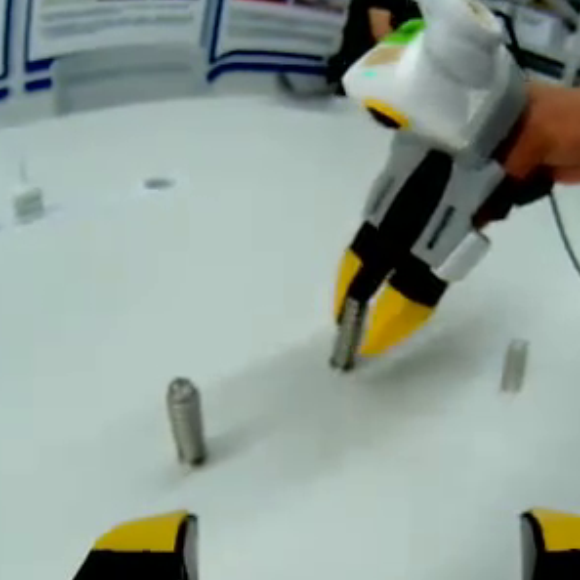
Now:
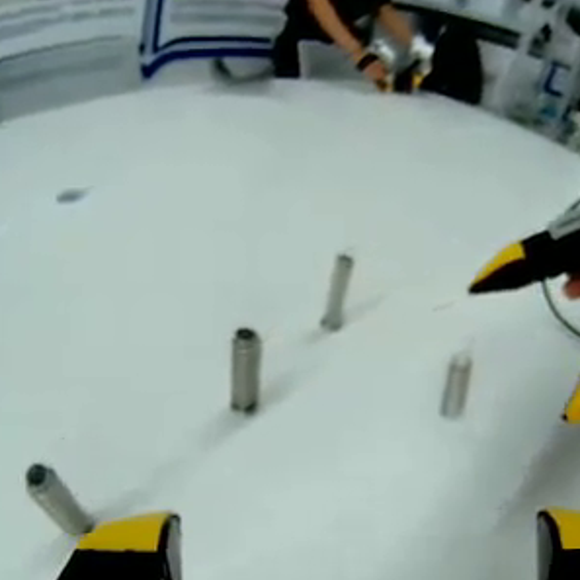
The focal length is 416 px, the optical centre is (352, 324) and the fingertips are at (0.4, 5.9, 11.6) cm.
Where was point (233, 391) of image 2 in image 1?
[333, 349]
